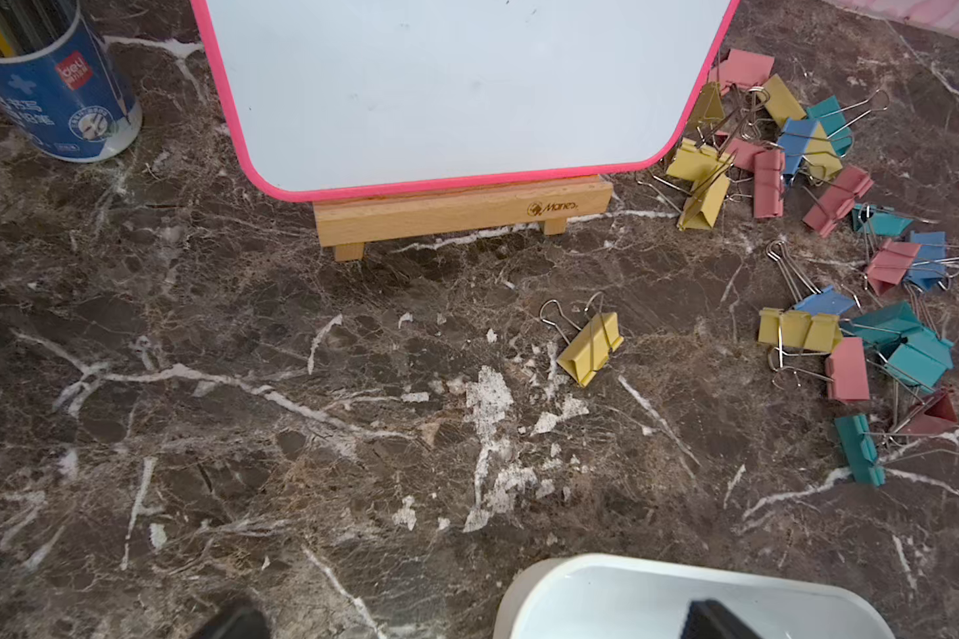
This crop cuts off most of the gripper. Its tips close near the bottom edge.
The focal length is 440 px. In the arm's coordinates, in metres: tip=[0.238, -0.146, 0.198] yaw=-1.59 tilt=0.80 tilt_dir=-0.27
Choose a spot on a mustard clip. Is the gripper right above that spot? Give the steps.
Mustard clip: at (587, 352)
Where the gripper would land: (399, 553)
Offset right in the picture: about 0.123 m
Offset up in the picture: about 0.122 m
Picture right, in the arm's axes = (cos(yaw), sin(yaw)) = (cos(-1.59), sin(-1.59)) = (-0.019, -1.000)
Picture up, in the arm's axes = (-sin(yaw), cos(yaw)) = (1.000, -0.019)
Move = offset right * picture right + offset up * picture up = 0.123 * (-0.019, -1.000) + 0.122 * (1.000, -0.019) = (0.120, -0.125) m
Goal = tip + move = (0.238, -0.146) + (0.120, -0.125) = (0.358, -0.271) m
Distance to move = sqrt(0.120^2 + (-0.125)^2) = 0.173 m
Lined up (within 0.02 m)? 0.173 >= 0.02, so no
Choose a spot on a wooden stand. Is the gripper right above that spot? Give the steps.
Wooden stand: at (354, 221)
Where the gripper would land: (399, 553)
Offset right in the picture: about -0.038 m
Offset up in the picture: about 0.168 m
Picture right, in the arm's axes = (cos(yaw), sin(yaw)) = (cos(-1.59), sin(-1.59)) = (-0.019, -1.000)
Picture up, in the arm's axes = (-sin(yaw), cos(yaw)) = (1.000, -0.019)
Move = offset right * picture right + offset up * picture up = -0.038 * (-0.019, -1.000) + 0.168 * (1.000, -0.019) = (0.169, 0.035) m
Goal = tip + move = (0.238, -0.146) + (0.169, 0.035) = (0.407, -0.111) m
Distance to move = sqrt(0.169^2 + 0.035^2) = 0.173 m
Lined up (within 0.02 m)? 0.173 >= 0.02, so no
